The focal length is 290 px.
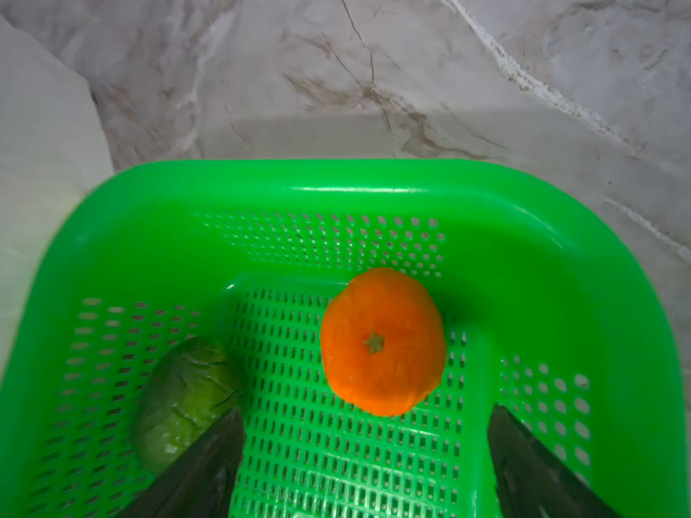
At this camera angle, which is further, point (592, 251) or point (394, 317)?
point (394, 317)

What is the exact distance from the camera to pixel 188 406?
16.7cm

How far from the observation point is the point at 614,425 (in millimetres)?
80

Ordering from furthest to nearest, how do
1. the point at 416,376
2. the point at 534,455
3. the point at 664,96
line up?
1. the point at 664,96
2. the point at 416,376
3. the point at 534,455

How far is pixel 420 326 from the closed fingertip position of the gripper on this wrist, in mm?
60

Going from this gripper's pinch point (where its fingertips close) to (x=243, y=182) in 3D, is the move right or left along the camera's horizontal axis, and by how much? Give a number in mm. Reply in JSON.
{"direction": "left", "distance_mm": 51}

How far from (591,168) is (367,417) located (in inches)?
8.02

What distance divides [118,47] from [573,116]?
448mm

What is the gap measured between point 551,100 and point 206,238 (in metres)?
0.24

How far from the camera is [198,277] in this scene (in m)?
0.21

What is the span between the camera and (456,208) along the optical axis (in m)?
0.11

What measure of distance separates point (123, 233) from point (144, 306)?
0.159 ft

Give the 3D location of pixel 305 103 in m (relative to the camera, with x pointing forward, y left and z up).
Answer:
(0.247, 0.033, 0.123)

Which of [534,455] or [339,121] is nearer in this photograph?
[534,455]

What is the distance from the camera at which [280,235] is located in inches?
6.40

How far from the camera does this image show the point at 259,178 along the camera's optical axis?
0.13 m

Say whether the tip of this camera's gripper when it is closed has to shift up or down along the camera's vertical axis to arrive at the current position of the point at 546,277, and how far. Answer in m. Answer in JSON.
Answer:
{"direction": "up", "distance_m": 0.043}

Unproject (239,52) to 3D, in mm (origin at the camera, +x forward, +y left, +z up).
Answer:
(281, 99, 183)

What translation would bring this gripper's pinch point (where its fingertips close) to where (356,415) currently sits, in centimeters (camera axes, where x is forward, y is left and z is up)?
(8.9, -0.2, -4.3)

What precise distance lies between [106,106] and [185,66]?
0.10 meters

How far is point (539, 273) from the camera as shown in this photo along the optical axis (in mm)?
103

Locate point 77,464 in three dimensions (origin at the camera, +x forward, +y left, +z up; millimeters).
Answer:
(169, 144, -104)

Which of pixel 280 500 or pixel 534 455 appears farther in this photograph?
pixel 280 500

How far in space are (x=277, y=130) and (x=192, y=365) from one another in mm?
180

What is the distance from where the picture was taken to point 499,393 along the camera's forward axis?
15.2 cm

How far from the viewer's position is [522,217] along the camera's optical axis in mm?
95

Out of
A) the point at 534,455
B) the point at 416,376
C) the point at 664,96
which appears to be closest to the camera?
the point at 534,455
